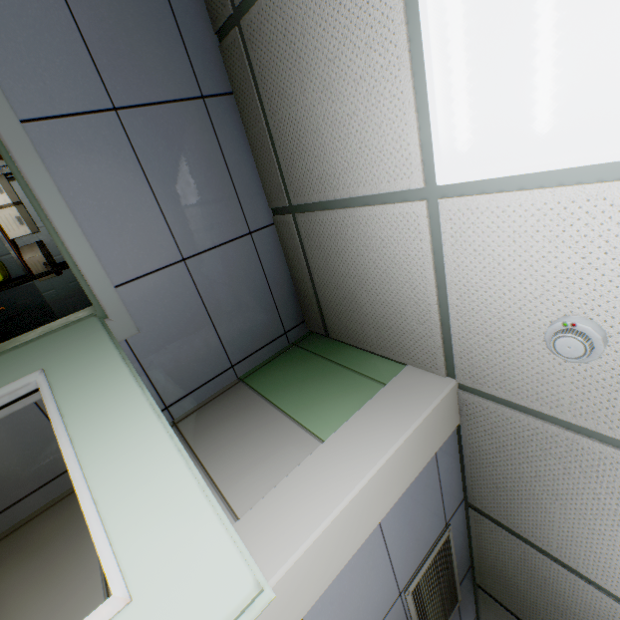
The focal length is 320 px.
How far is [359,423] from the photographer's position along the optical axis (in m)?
1.60

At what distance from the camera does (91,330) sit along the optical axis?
5.14 ft

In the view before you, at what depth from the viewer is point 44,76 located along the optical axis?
1.45m

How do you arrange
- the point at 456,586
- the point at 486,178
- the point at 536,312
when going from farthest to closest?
the point at 456,586, the point at 536,312, the point at 486,178

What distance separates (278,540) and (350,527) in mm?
305

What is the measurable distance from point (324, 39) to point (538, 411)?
185 centimetres

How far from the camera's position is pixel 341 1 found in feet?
4.00

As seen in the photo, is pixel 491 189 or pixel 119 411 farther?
pixel 119 411

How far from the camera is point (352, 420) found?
1631mm

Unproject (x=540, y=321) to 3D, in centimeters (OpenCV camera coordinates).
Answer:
(88, 4, 121)

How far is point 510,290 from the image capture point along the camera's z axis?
124 centimetres

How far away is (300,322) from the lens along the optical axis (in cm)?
260

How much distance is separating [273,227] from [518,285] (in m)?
1.60

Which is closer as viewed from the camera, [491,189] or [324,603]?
[491,189]

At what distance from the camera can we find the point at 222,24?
176 centimetres

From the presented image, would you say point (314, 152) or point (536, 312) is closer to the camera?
point (536, 312)

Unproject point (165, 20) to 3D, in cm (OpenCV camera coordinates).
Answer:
(-76, -153, 169)

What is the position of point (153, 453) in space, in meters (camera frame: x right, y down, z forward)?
(-0.56, 0.51, 1.15)

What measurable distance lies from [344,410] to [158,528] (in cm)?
101

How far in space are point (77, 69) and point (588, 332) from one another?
240 centimetres

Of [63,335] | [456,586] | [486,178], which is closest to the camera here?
[486,178]

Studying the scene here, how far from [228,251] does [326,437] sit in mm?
1309

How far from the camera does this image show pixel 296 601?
1.18 metres
